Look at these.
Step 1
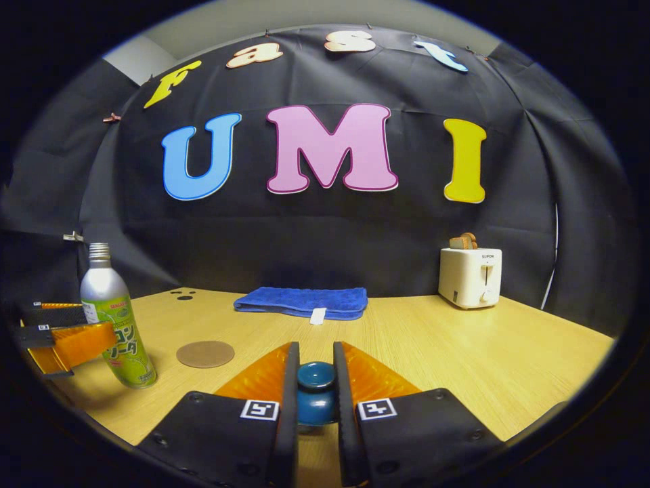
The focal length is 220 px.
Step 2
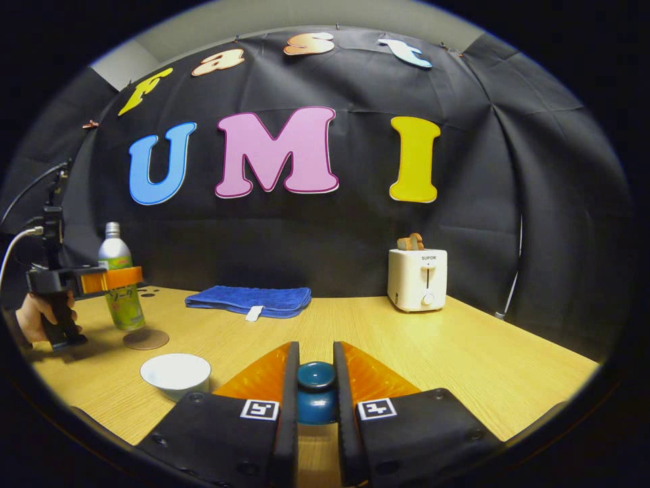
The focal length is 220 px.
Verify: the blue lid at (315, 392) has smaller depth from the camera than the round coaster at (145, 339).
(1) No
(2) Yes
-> 2
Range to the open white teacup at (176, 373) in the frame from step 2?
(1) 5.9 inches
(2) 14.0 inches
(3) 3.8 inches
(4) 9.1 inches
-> 1
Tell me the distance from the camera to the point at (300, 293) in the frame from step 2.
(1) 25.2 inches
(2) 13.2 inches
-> 1
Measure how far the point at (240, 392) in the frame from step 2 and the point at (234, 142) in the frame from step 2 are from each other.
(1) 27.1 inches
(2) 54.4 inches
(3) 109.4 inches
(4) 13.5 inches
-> 1
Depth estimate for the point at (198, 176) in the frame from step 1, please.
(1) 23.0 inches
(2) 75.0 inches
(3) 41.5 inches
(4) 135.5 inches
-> 1
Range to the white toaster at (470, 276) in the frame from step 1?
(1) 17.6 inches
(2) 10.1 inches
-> 1
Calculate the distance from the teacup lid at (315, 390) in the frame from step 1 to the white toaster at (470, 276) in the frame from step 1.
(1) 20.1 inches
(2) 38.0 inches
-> 1
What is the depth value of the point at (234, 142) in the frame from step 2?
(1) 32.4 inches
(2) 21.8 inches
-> 2
